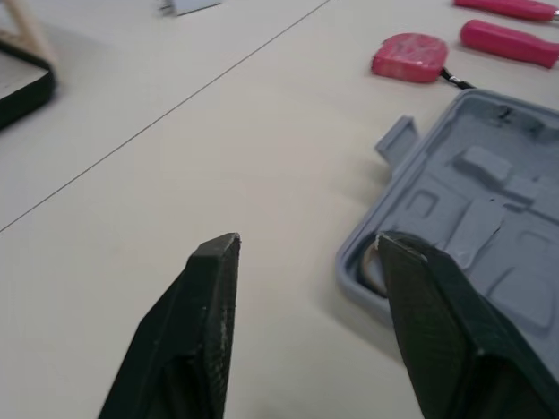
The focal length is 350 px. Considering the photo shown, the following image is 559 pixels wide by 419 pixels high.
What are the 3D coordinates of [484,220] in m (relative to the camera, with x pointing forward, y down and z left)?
(0.192, 0.006, -0.113)

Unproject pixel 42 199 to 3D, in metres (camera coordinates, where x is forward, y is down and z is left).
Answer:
(0.253, -0.007, 0.172)

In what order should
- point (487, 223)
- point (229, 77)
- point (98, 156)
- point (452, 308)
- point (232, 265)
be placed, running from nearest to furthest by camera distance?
point (452, 308) → point (232, 265) → point (487, 223) → point (98, 156) → point (229, 77)

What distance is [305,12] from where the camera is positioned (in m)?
0.415

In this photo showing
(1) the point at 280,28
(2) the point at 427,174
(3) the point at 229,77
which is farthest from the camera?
(1) the point at 280,28

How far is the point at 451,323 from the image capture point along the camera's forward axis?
0.062 m

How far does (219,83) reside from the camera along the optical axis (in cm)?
32.9

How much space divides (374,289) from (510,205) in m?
0.108

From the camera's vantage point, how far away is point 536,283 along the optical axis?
0.177m

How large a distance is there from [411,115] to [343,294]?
169 millimetres

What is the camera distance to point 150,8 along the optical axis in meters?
0.455

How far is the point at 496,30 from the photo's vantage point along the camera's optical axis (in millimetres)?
322

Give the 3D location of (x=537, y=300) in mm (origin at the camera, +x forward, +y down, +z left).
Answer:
(171, 45, -128)

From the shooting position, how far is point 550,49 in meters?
0.305

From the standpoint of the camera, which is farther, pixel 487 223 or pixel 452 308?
pixel 487 223

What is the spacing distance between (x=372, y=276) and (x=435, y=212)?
0.065 m

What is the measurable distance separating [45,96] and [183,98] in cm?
12.8

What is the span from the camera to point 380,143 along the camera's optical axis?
20.8cm

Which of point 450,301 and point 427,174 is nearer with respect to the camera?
point 450,301

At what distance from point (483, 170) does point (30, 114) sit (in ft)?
1.223

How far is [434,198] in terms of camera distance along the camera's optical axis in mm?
215

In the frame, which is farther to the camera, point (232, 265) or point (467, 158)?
point (467, 158)
